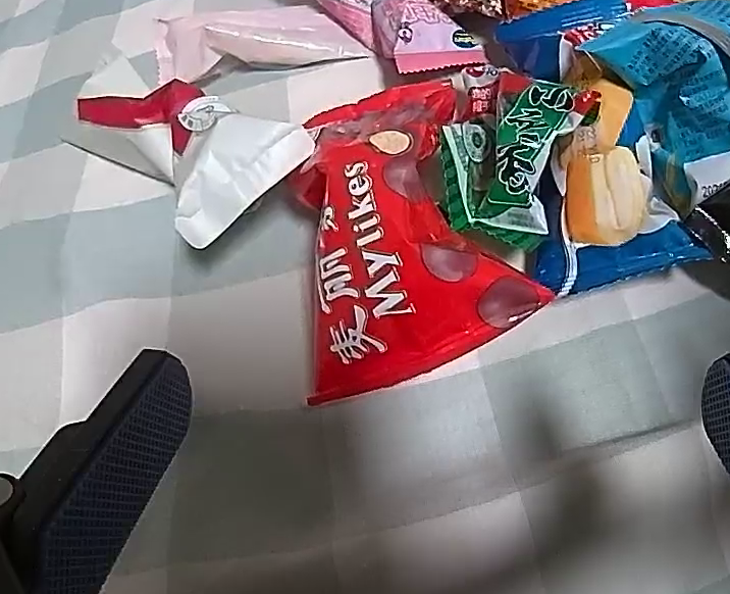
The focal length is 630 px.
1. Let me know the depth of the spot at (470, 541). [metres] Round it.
About 0.20 metres.
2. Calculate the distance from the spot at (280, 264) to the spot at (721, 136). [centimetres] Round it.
About 19 centimetres.
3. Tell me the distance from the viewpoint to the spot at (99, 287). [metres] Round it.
About 0.28 metres.
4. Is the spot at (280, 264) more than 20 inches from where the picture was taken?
No.
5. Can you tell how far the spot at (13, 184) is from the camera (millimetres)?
About 330 millimetres.
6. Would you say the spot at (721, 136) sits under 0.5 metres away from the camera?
Yes.
